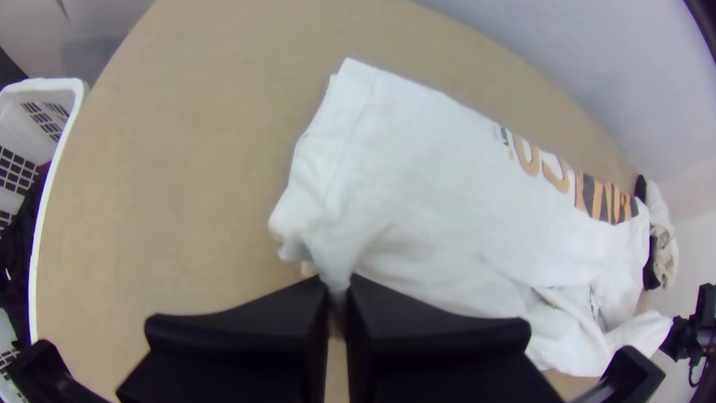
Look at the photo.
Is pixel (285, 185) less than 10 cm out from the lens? No
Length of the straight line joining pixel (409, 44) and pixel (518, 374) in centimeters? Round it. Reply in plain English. About 31 cm.
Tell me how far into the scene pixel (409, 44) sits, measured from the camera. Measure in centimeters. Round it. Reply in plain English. Roughly 26 cm.
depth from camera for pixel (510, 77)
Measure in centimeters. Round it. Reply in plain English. Approximately 30 cm.
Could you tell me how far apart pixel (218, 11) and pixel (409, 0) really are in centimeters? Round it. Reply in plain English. approx 25 cm
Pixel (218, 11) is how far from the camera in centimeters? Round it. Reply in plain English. Approximately 22 cm.
